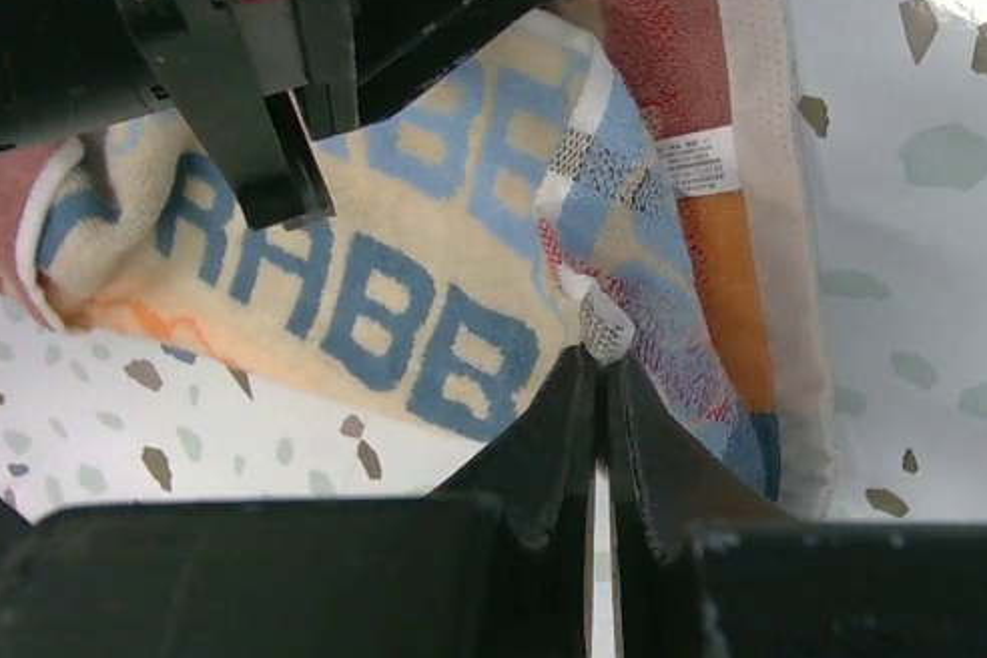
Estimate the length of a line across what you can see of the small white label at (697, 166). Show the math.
True span: about 1.5 cm
Opposite edges: (693, 133), (702, 194)
Span in pixels = sqrt((702 - 693)^2 + (194 - 133)^2) = 62 px
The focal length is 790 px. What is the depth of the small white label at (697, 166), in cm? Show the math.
Distance = focal length * true span / span in pixels = 790 * 1.5 / 62 = 19.1 cm
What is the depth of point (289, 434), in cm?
27.5
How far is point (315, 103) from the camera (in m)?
0.140
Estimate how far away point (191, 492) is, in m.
0.305
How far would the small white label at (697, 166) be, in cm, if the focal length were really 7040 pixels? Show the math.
Distance = focal length * true span / span in pixels = 7040 * 1.5 / 62 = 170.3 cm
